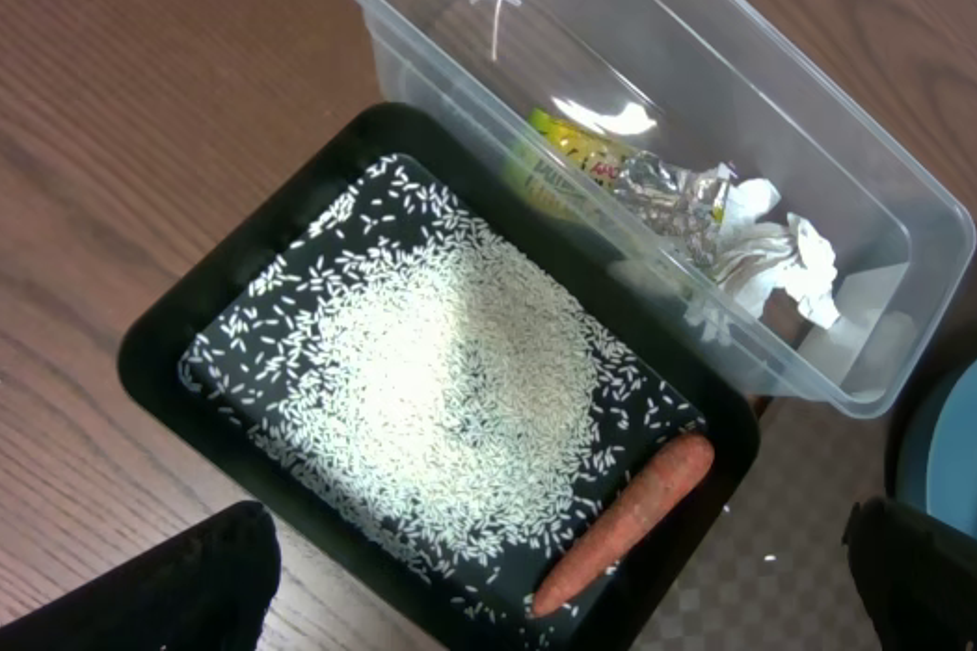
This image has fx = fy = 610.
**After a 0.12 m push forward along its pointing axis, is the end effector still shy of the black tray @ (391,129)? Answer yes or no.**
Yes.

**Should you shift left or right to be lined up with the black tray @ (391,129)?**
Left.

**distance from camera to the carrot @ (672,475)? Use metres.**
About 0.321 m.

**Lateral offset direction of the carrot @ (672,475) relative to the TCP: left or right?**
Right.

